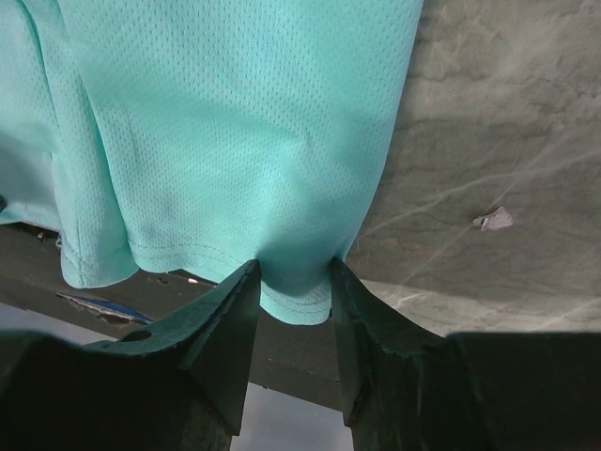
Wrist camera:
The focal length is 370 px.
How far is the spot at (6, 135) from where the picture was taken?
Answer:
roughly 14.2 cm
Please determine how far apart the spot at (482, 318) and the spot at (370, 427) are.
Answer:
roughly 9.5 cm
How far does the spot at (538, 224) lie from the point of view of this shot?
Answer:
roughly 10.7 cm
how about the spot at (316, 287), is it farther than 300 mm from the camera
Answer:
no
